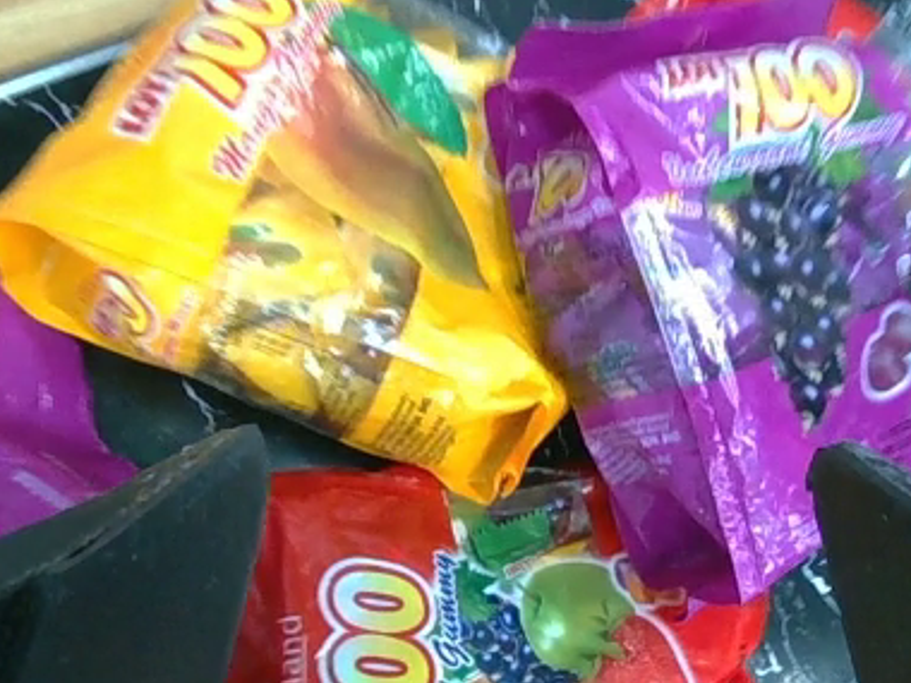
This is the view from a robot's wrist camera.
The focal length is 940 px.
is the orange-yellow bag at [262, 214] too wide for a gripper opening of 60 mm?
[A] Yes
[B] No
[A] Yes
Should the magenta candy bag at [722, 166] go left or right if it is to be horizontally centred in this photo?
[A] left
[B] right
[A] left
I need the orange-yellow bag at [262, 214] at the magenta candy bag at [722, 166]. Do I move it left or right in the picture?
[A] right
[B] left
[A] right
